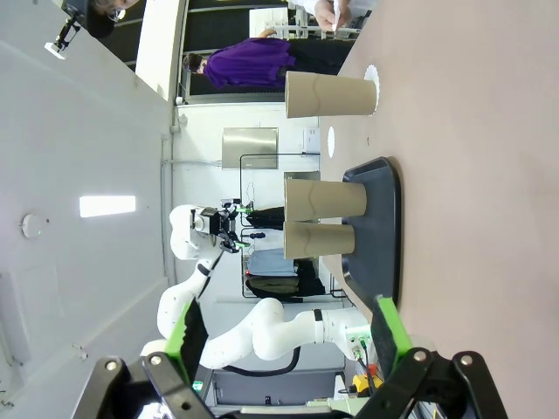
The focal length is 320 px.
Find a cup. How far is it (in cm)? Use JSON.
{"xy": [313, 95], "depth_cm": 49.9}
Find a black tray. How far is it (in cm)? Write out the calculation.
Pixel: (371, 268)
Edges: (371, 161), (371, 308)
Apparent size = 308 - 161 = 147 px
Real size ≈ 26.1 cm
Depth = focal length · real size / apparent size = 320 · 26.1 / 147 = 56.8 cm
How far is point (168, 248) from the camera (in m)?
4.166
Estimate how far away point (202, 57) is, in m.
2.306
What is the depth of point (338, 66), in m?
2.241
